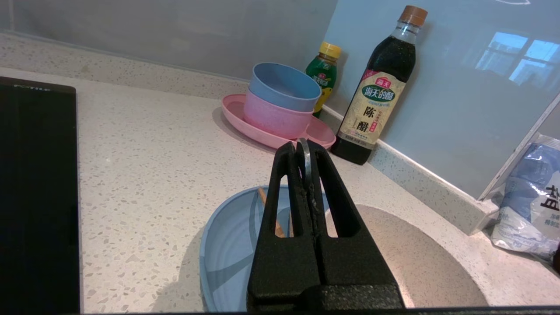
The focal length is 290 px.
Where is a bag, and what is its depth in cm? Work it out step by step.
Location: (526, 233)
Endpoints: (522, 251), (552, 138)
Span in pixels = √((552 - 522)² + (251 - 138)²) = 117 px
True span ≈ 16.1 cm
Distance from the camera = focal length × true span / span in pixels = 290 × 16.1 / 117 = 39.9 cm
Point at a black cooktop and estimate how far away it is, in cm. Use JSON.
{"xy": [40, 254], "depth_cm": 16.8}
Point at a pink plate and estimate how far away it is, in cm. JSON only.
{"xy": [320, 134], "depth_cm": 51.4}
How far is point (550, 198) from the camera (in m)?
0.37
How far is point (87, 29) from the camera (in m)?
0.41
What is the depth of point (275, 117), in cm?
42.5
